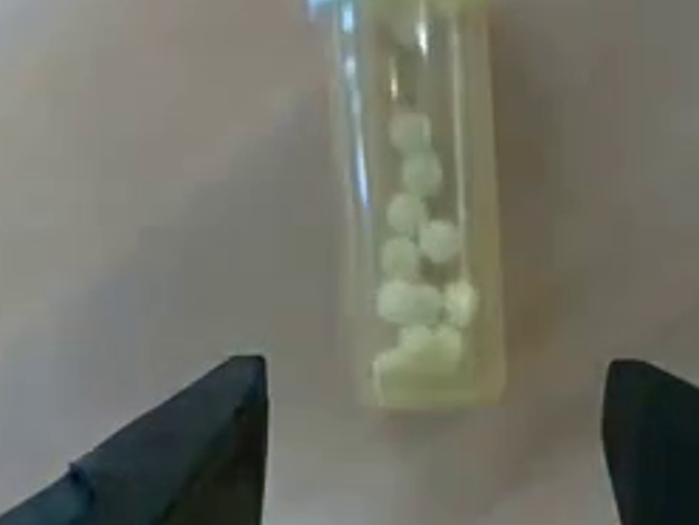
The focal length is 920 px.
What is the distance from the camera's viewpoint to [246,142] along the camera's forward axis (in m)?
0.147

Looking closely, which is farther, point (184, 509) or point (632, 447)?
point (632, 447)

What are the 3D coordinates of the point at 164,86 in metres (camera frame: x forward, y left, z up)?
(0.148, 0.030, 0.029)

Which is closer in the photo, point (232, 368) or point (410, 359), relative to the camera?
point (232, 368)

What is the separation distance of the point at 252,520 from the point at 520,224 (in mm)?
67

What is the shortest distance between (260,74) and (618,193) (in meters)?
0.059

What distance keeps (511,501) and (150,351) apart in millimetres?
63

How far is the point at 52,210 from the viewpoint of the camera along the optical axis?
15.2 centimetres

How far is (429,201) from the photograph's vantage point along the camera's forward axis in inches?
5.63

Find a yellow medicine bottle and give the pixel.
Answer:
(412, 184)

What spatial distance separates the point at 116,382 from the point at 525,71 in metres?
0.083

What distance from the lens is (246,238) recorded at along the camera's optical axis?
0.483 feet

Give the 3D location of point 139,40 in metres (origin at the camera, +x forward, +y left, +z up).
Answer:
(0.149, 0.034, 0.036)

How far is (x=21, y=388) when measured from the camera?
0.153 m

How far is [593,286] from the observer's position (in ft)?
0.460

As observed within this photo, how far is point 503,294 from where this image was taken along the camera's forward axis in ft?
0.466

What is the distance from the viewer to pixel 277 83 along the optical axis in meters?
0.146
